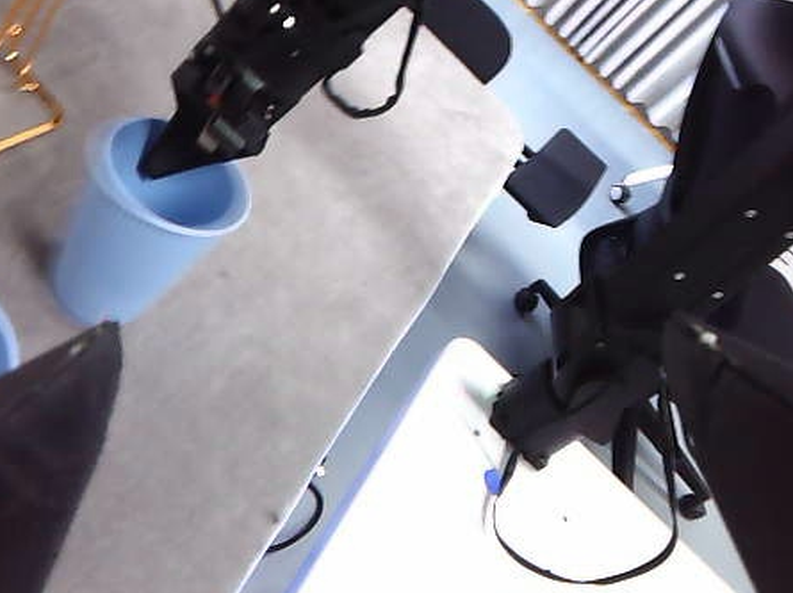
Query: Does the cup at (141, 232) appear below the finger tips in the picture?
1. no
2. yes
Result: 1.
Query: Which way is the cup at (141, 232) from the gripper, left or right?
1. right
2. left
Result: 2.
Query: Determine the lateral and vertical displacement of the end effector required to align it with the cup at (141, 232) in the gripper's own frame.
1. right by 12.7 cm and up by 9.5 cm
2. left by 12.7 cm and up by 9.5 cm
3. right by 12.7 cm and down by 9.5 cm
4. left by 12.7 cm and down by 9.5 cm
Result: 4.
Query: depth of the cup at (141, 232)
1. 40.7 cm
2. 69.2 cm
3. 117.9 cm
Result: 1.
